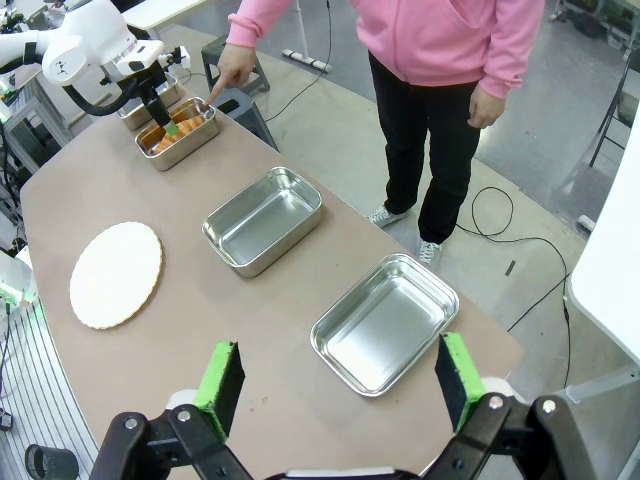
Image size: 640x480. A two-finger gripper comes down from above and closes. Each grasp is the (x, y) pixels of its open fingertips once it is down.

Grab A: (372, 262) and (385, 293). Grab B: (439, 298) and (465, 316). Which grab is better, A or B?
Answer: A

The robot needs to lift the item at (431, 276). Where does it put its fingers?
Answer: [[353, 278], [382, 296]]

